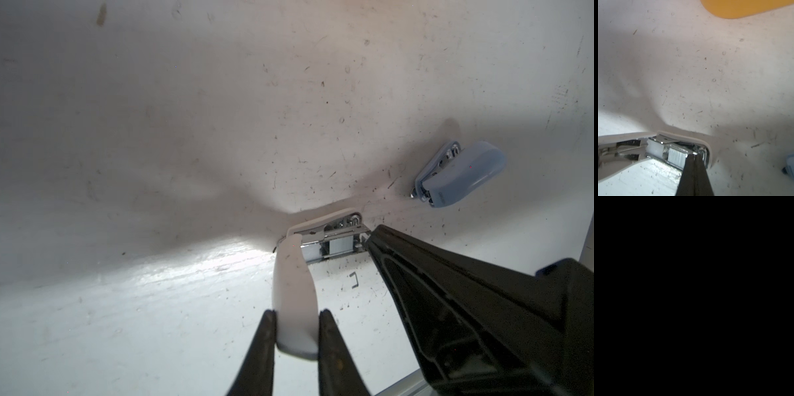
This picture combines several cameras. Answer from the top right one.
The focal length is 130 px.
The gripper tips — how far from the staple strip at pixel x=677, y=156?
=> 0.9 inches
